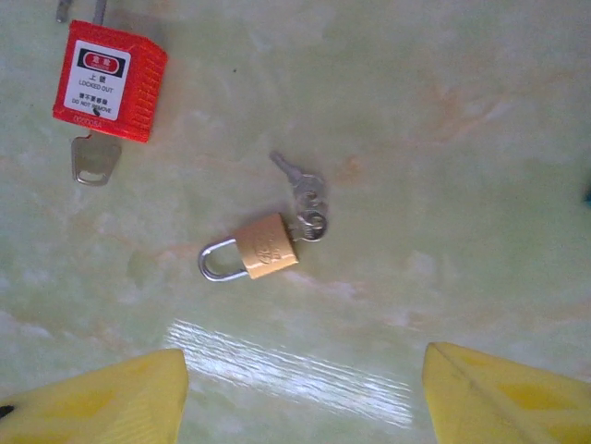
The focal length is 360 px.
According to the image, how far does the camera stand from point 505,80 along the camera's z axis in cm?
15.6

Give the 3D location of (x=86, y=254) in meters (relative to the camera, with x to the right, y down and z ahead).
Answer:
(-0.113, 0.017, 0.191)

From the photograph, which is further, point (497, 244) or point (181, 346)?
point (181, 346)

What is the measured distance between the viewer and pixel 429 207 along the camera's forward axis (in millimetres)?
165

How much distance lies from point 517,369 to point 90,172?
0.185 metres

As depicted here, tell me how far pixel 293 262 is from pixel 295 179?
0.039 metres

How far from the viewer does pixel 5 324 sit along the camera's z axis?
7.96 inches

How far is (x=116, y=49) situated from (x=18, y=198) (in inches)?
4.05

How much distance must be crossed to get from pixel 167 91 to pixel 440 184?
0.138 meters

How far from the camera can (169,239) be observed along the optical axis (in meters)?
0.184

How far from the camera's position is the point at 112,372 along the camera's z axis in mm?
73

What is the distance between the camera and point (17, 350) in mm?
203

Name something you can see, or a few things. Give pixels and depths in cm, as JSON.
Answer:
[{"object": "small brass padlock", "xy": [263, 248], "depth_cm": 16.8}, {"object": "green marbled table", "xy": [462, 139], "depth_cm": 16.1}]

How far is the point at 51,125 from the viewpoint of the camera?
0.187 metres

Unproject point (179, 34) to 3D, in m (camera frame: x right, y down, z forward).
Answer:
(-0.058, -0.091, 0.173)

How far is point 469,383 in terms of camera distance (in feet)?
0.232
